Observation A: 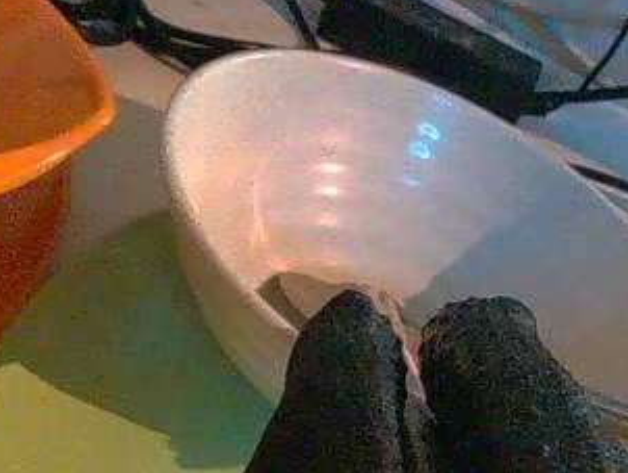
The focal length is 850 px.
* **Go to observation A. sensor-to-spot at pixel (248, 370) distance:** 8 inches.
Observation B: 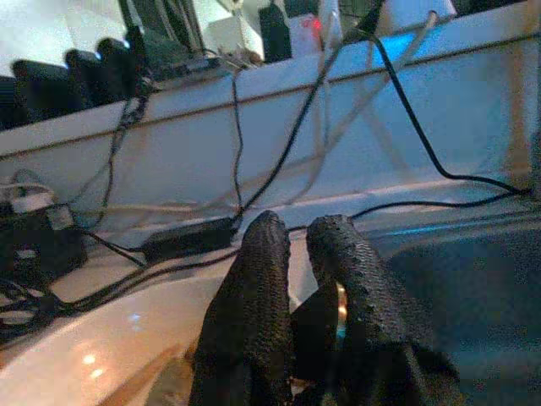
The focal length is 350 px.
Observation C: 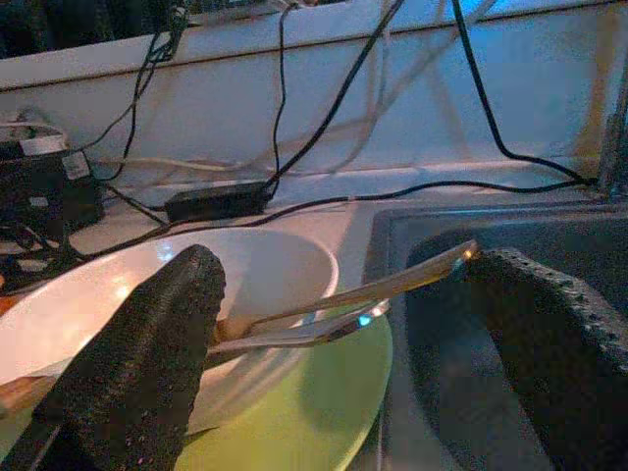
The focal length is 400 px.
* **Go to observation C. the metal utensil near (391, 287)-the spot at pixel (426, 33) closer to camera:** The metal utensil near (391, 287).
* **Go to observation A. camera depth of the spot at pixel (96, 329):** 9 inches.
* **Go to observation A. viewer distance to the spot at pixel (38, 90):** 9 inches.
